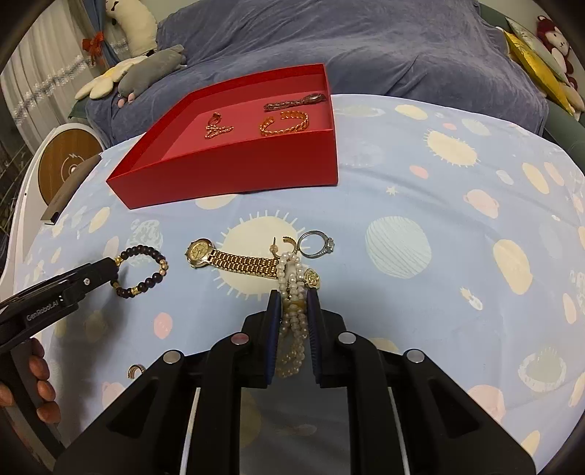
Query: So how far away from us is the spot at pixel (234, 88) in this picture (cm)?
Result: I'd estimate 30.9 cm.
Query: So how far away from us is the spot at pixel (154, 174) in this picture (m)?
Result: Maybe 0.171 m.
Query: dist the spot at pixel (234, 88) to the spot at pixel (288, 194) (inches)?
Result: About 10.5 in.
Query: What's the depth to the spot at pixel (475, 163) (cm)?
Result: It's 17.1 cm away.
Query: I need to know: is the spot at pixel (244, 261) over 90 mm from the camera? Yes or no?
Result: Yes
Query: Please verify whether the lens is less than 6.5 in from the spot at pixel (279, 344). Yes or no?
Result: Yes
